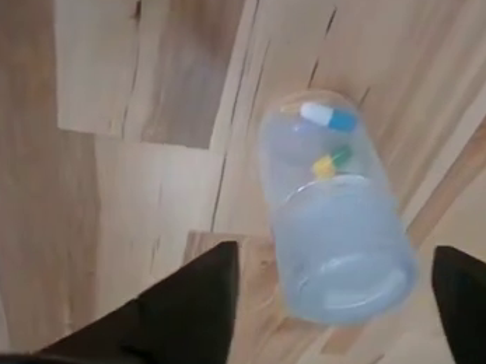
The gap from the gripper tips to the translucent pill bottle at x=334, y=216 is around 1.3 centimeters.
